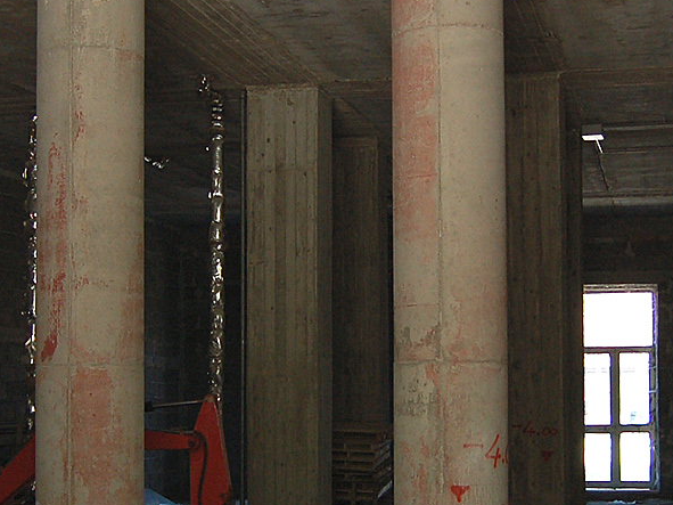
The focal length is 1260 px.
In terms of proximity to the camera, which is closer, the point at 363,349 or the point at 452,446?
the point at 452,446

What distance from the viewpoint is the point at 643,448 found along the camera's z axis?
21389 millimetres

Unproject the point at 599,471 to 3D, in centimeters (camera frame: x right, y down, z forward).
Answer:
(454, 378, 2161)

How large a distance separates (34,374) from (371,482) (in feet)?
19.5

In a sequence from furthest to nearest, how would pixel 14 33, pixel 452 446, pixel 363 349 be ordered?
pixel 363 349 > pixel 14 33 > pixel 452 446

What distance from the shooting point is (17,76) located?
12.4 metres

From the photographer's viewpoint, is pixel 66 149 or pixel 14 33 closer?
pixel 66 149

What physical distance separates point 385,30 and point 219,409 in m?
3.80

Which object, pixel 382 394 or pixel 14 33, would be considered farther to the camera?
pixel 382 394

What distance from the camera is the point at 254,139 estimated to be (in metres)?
12.8

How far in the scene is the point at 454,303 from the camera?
739 cm

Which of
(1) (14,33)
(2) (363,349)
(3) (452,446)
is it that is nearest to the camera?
(3) (452,446)

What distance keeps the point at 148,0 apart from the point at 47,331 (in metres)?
3.16

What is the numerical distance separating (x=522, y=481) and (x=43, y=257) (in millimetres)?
5722

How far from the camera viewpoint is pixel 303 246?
12.6m

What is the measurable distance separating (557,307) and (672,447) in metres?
9.68

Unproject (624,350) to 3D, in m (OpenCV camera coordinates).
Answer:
(4.95, 1.69, 21.60)

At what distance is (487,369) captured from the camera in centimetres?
742

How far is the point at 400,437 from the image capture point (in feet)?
24.5

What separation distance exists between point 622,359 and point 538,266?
10066 mm

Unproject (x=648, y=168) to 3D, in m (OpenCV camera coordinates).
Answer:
(4.28, -1.15, 17.33)

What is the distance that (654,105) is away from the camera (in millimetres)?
13805

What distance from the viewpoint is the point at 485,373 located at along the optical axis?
7.41 metres
